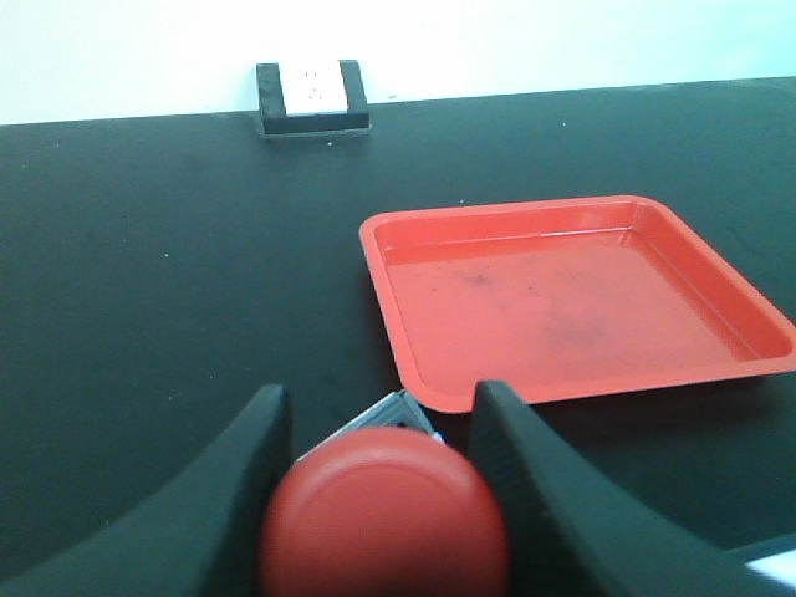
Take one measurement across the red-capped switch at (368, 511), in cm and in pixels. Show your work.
True span ≈ 3.6 cm
Edges: (268, 511), (499, 511)
Span in the image = 499 - 268 = 231 px
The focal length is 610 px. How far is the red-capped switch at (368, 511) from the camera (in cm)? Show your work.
Distance from the camera = focal length × true span / span in the image = 610 × 3.6 / 231 = 9.5 cm
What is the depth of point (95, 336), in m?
0.514
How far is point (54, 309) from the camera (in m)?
0.541
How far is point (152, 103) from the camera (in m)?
0.866
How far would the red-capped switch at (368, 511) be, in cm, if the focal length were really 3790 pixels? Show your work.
Distance from the camera = focal length × true span / span in the image = 3790 × 3.6 / 231 = 59.1 cm
